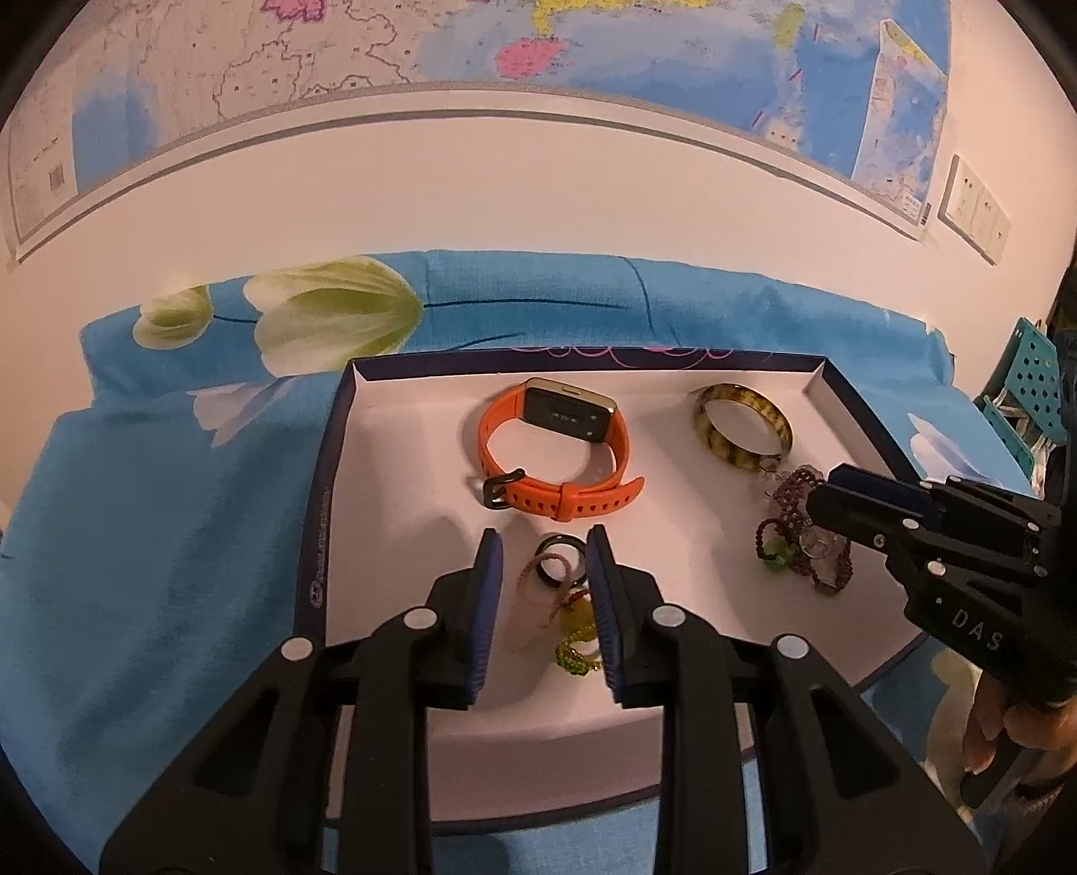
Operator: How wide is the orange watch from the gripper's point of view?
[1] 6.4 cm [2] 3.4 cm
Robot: 1
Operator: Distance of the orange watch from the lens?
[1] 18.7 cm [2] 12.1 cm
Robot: 1
